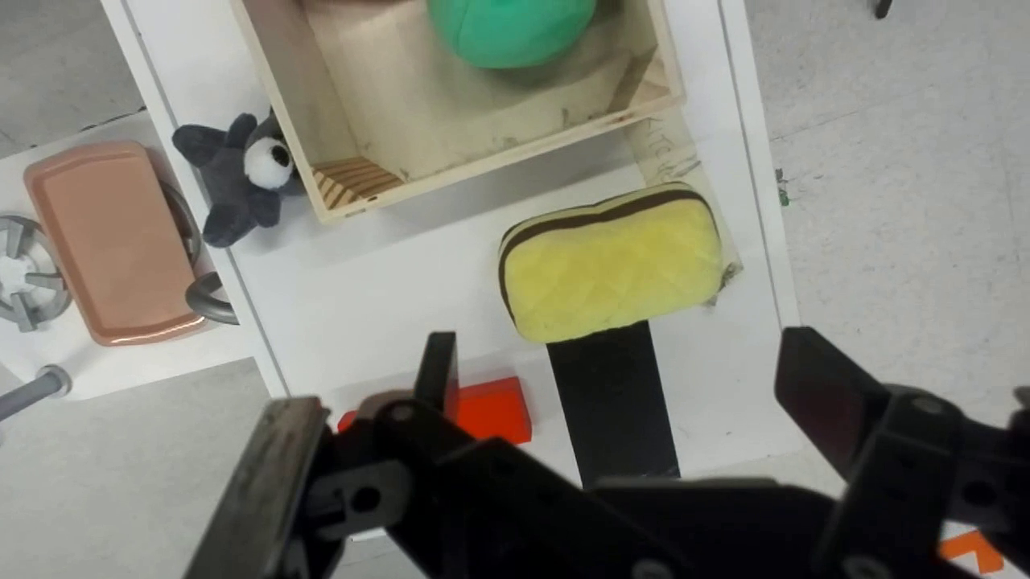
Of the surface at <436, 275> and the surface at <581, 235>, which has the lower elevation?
the surface at <436, 275>
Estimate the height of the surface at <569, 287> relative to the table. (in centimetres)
4.7 centimeters
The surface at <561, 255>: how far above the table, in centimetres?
4.4 centimeters
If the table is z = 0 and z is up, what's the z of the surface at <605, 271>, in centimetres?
4.8 centimeters
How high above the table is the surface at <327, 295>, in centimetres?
0.0 centimeters
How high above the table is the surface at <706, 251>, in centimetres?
4.4 centimeters
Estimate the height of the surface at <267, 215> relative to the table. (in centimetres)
3.6 centimeters
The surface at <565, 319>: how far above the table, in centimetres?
4.6 centimeters
